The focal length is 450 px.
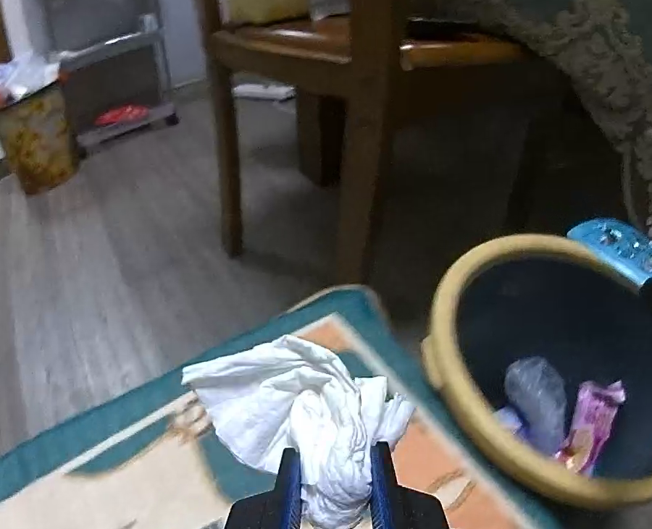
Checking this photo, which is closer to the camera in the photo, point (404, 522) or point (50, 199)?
point (404, 522)

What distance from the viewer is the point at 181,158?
112.8 centimetres

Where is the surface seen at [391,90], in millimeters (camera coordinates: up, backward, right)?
(156, -370, 55)

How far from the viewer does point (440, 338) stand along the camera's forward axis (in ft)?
0.986

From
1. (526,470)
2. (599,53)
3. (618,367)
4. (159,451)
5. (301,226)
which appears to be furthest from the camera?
(301,226)

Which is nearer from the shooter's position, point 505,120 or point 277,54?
point 277,54

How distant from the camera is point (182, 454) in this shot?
269 mm

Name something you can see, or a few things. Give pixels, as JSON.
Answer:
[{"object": "white tissue", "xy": [309, 424]}]

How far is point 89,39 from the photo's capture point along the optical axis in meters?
1.096

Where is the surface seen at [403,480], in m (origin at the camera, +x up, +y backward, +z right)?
(-0.133, -0.252, 0.049)

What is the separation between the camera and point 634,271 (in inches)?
6.83

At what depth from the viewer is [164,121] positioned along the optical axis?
52.75 inches

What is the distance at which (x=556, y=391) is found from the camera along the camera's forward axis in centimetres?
43.6

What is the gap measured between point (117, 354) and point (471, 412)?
1.845 ft

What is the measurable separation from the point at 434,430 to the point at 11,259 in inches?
39.13

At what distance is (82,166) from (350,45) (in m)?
1.100

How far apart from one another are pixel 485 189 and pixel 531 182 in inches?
12.87

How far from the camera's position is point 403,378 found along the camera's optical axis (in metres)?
0.308
